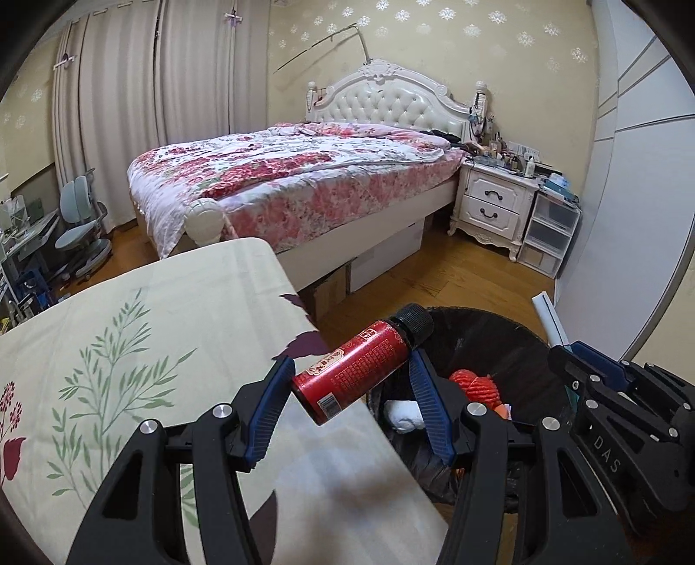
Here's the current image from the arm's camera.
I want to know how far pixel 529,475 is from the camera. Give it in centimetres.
Around 5 centimetres.
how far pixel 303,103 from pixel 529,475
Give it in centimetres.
Around 336 centimetres.
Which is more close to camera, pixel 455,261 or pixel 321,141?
Pixel 321,141.
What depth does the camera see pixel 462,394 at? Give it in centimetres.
Around 8 centimetres.
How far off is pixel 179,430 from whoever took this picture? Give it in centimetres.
Around 7 centimetres.
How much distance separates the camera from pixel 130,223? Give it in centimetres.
Around 198 centimetres.
